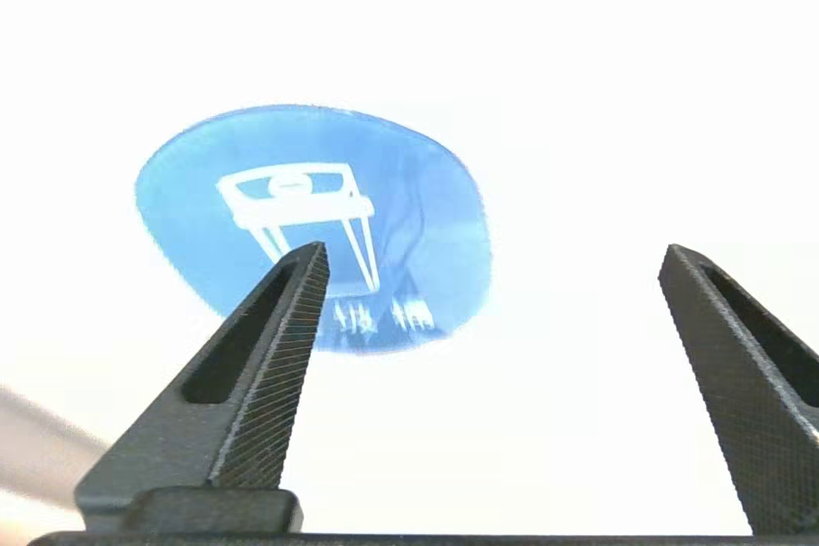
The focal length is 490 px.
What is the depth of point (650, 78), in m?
0.115
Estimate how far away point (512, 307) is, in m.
0.191
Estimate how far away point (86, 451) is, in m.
0.286
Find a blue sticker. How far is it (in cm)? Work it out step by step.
Pixel: (282, 177)
Edges: (138, 208), (489, 247)
Size in the image = √((489 - 138)² + (247 - 208)²) = 353 px
Physical size ≈ 10.6 cm
Depth = focal length · physical size / size in the image = 490 · 10.6 / 353 = 14.7 cm
